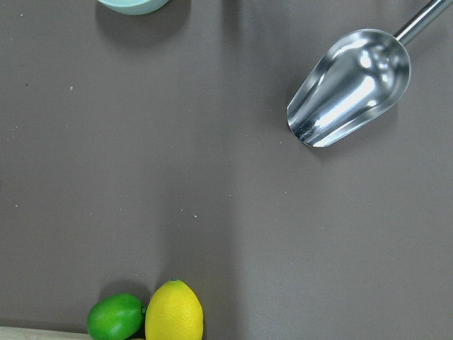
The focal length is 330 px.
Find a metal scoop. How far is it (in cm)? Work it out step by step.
Pixel: (361, 77)
Edge pixels: (343, 37), (401, 95)
Size in pixels = √((401 − 343)² + (95 − 37)²) = 82 px
True size ≈ 9.4 cm
Distance from the camera = focal length × true size / size in pixels = 330 × 9.4 / 82 = 37.8 cm
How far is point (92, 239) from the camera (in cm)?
43.5
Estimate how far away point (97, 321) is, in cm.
37.9
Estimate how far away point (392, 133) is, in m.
0.403
